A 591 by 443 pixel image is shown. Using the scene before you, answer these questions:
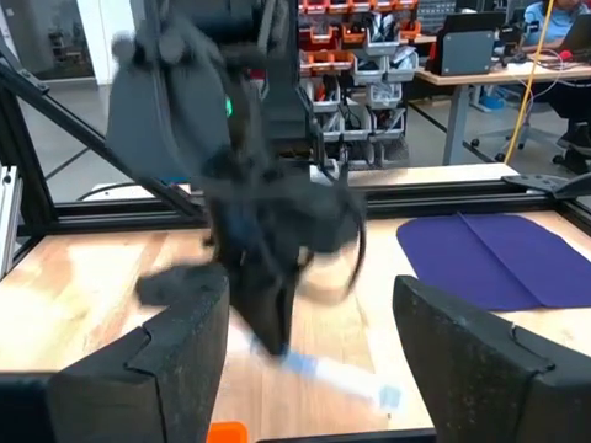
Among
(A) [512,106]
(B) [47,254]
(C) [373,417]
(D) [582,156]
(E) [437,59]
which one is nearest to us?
(C) [373,417]

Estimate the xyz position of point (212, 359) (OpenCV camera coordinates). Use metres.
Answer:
(-0.018, 0.030, 0.084)

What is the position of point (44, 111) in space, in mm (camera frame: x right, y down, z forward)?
(-310, -136, 468)

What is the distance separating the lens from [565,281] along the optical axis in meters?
0.424

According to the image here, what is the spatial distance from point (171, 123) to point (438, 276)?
351 mm

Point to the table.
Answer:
(60, 295)

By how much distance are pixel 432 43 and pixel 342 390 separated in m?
2.079

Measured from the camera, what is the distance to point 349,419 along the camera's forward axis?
293 mm

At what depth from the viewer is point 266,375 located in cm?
32.9

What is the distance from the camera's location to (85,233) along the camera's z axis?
1.804ft

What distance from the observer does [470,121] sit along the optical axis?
11.631ft

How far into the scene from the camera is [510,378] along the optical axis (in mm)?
63

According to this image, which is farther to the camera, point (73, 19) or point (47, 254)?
point (73, 19)

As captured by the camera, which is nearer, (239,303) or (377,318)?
(239,303)

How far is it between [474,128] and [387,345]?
3.489 m

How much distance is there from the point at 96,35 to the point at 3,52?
501.3 centimetres

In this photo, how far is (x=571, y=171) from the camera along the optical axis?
2.717 meters

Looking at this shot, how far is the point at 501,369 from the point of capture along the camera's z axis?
0.065 m
